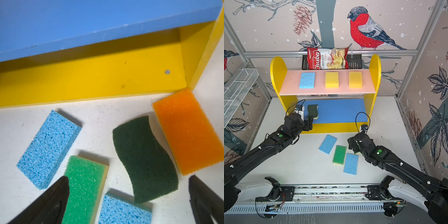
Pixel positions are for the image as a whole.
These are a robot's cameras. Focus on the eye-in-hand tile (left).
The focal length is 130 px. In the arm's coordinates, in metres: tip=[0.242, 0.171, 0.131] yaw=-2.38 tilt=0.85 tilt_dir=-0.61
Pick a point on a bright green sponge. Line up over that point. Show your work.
Bright green sponge: pixel (84, 186)
Spot straight below the gripper: (142, 170)
Gap right in the image: about -0.096 m
Gap up in the image: about -0.022 m
Image right, in the arm's axes = (cos(yaw), sin(yaw)) = (cos(-2.38), sin(-2.38)) = (-0.724, -0.690)
Image up, in the arm's axes = (-sin(yaw), cos(yaw)) = (0.690, -0.724)
Move = gap right * image right + gap up * image up = -0.096 * (-0.724, -0.690) + (-0.022) * (0.690, -0.724) = (0.054, 0.082) m
Target = tip + move = (0.242, 0.171) + (0.054, 0.082) = (0.296, 0.253) m
Length of the move = sqrt(0.054^2 + 0.082^2) = 0.098 m
Lined up before moving (within 0.02 m)? 0.098 >= 0.02, so no
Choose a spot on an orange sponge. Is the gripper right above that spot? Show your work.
Orange sponge: pixel (191, 130)
Spot straight below the gripper: (142, 170)
Gap right in the image: about 0.076 m
Gap up in the image: about 0.053 m
Image right, in the arm's axes = (cos(yaw), sin(yaw)) = (cos(-2.38), sin(-2.38)) = (-0.724, -0.690)
Image up, in the arm's axes = (-sin(yaw), cos(yaw)) = (0.690, -0.724)
Move = gap right * image right + gap up * image up = 0.076 * (-0.724, -0.690) + 0.053 * (0.690, -0.724) = (-0.018, -0.091) m
Target = tip + move = (0.242, 0.171) + (-0.018, -0.091) = (0.224, 0.080) m
Length of the move = sqrt((-0.018)^2 + (-0.091)^2) = 0.093 m
Lined up (within 0.02 m)? 0.093 >= 0.02, so no
